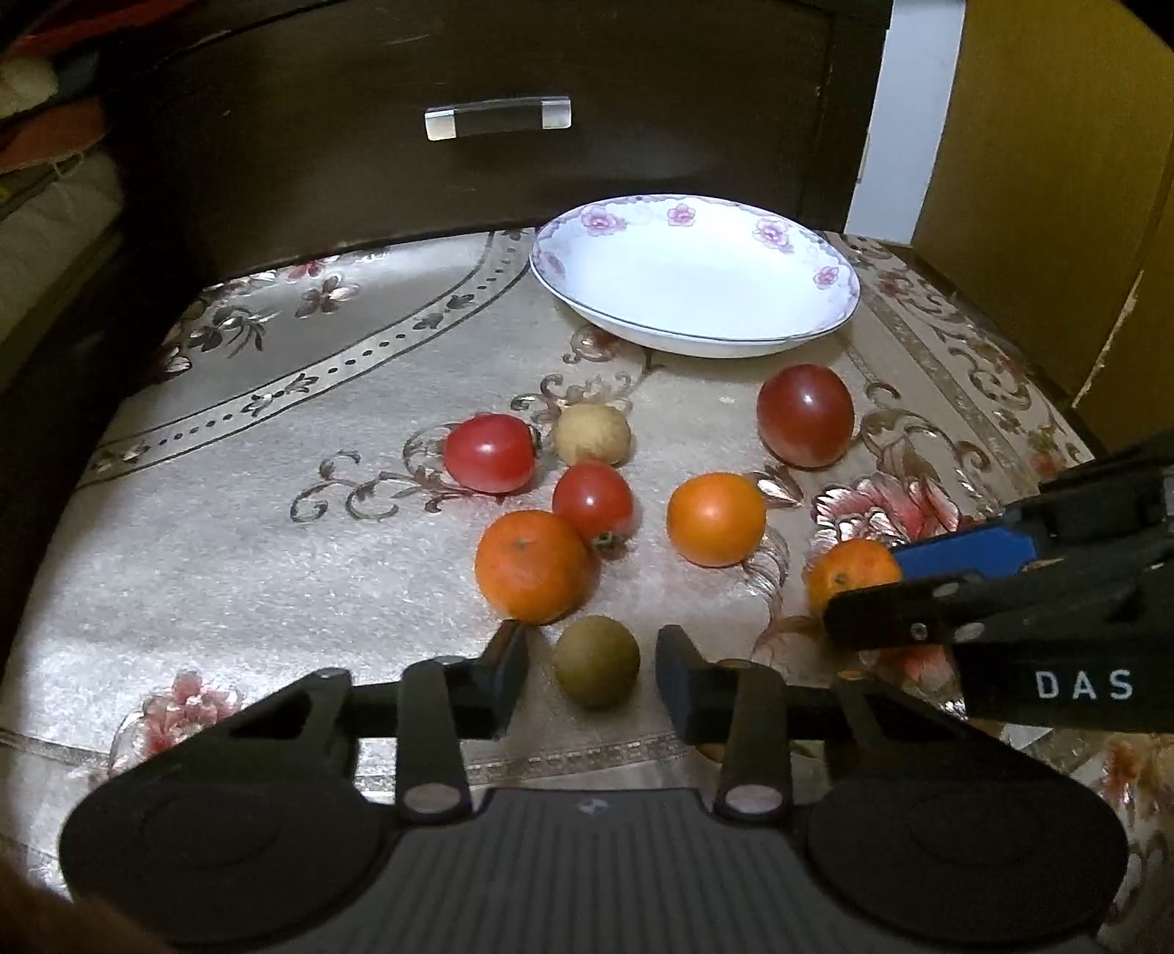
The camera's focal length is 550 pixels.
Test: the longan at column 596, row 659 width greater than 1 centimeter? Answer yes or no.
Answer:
Yes
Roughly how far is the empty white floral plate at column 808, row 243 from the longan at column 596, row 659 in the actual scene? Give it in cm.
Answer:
Somewhere around 28.2 centimeters.
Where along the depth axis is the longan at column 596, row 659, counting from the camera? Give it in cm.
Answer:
The depth is 14.1 centimeters.
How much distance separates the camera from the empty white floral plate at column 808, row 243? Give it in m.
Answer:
Estimated at 0.288 meters.
